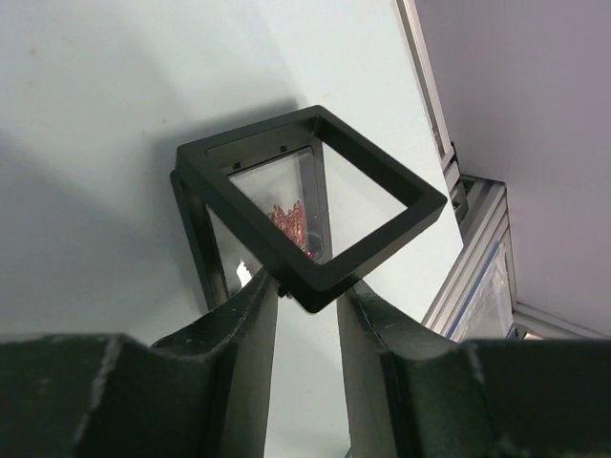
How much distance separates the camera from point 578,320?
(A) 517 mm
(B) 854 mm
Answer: (A)
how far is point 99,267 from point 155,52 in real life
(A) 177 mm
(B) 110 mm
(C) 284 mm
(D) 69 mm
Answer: (D)
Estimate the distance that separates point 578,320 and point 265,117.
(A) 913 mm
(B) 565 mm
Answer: (B)
